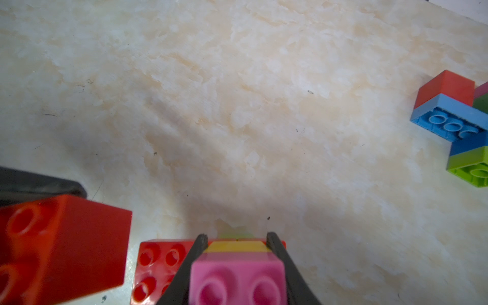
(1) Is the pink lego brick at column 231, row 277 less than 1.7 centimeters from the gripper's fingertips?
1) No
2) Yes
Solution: 1)
